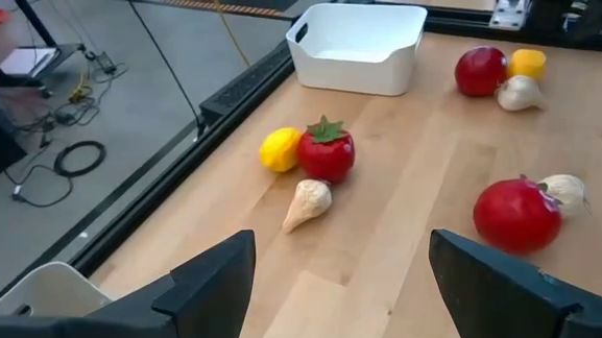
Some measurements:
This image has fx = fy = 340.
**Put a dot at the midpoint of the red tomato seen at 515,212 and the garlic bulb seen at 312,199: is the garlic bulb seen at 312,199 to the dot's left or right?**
left

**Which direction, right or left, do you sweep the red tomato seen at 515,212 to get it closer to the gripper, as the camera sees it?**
left

